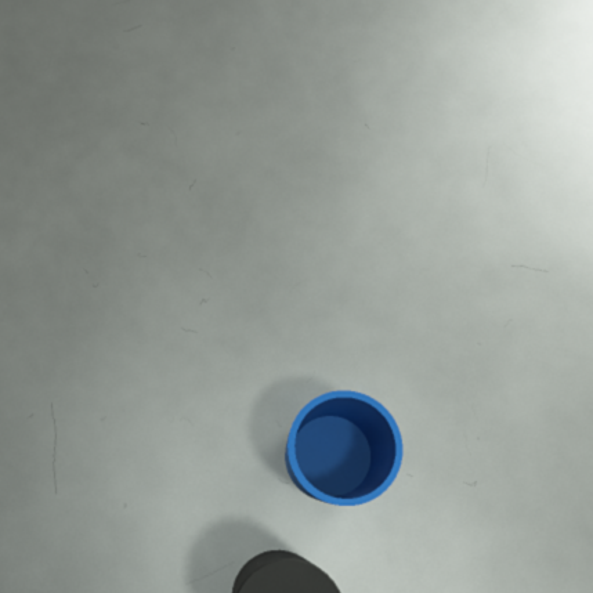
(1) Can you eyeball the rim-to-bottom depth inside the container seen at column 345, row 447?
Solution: 1.8 in
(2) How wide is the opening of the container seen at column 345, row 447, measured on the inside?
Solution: 1.6 in
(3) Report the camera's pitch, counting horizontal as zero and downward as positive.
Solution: 73 degrees
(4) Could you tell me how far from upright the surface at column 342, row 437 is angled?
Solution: 90 degrees
